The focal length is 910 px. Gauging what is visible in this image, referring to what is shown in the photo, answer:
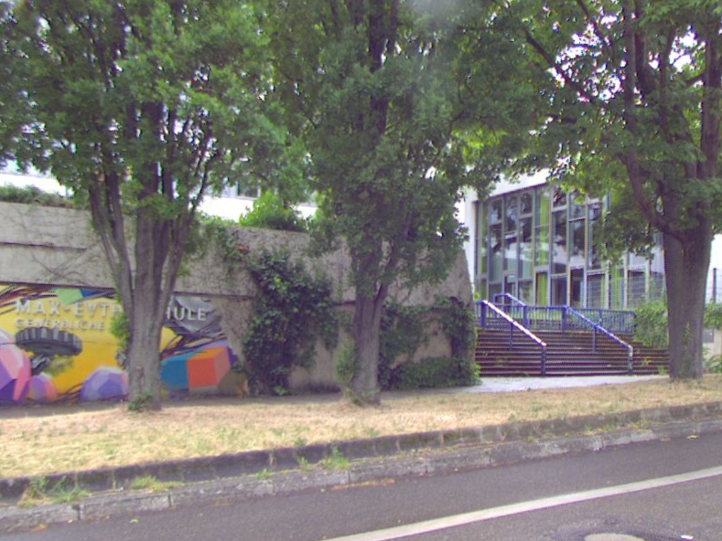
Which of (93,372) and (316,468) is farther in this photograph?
(93,372)

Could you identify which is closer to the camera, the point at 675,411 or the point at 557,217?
the point at 675,411

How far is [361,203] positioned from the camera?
39.4ft

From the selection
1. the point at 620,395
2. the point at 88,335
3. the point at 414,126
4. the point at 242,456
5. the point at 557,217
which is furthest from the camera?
the point at 557,217

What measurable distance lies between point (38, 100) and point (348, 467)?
6594 mm

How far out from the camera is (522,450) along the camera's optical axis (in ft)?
33.4

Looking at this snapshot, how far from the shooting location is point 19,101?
11.9m

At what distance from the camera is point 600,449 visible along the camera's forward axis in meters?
10.8

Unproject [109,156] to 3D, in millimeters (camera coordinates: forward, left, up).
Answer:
(12887, 3484, 1516)

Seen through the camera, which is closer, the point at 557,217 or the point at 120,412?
the point at 120,412

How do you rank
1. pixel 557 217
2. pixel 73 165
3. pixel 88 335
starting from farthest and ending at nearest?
1. pixel 557 217
2. pixel 88 335
3. pixel 73 165

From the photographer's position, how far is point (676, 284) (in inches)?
716

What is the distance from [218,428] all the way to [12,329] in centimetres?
918

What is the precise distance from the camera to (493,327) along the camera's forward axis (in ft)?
98.0

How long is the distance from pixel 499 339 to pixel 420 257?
16466mm

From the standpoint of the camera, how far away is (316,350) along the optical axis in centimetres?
2088

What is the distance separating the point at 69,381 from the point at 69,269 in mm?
2156

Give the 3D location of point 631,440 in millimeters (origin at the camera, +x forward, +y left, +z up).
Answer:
(11343, -3449, -2088)

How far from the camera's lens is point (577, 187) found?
1003 inches

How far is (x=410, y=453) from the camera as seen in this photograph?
949 cm

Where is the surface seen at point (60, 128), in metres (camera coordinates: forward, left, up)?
(12.62, 4.06, 1.85)

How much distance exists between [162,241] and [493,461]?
5.85 m

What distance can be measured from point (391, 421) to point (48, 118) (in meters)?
6.18
